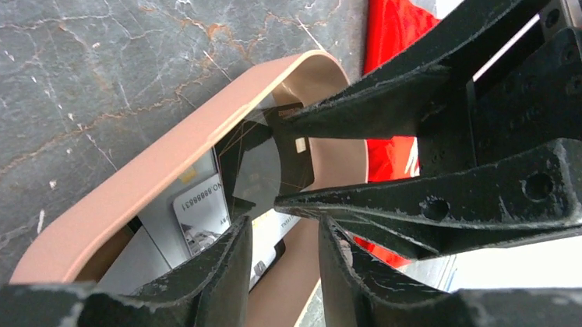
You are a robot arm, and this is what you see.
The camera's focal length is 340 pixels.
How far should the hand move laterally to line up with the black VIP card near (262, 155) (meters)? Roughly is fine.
left 0.01 m

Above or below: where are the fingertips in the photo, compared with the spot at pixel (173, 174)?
below

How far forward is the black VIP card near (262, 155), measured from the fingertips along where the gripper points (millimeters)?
44 mm

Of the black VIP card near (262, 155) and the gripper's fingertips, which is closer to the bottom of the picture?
the gripper's fingertips

